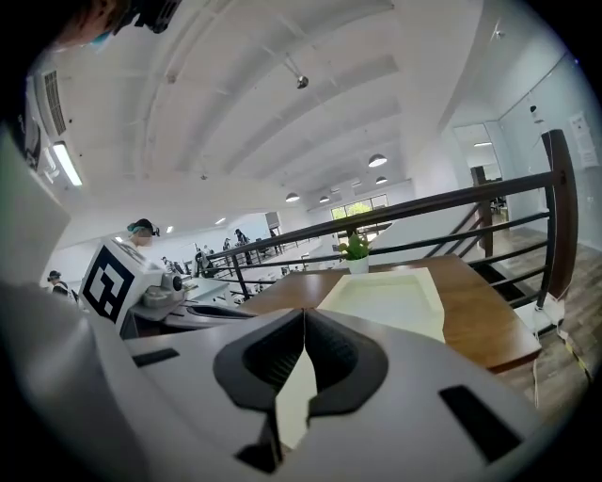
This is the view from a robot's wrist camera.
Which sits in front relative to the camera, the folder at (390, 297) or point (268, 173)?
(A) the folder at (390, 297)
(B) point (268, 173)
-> (A) the folder at (390, 297)
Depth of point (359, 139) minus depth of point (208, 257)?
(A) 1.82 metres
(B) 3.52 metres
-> (A) 1.82 metres
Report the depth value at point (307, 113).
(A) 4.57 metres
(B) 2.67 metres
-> (B) 2.67 metres
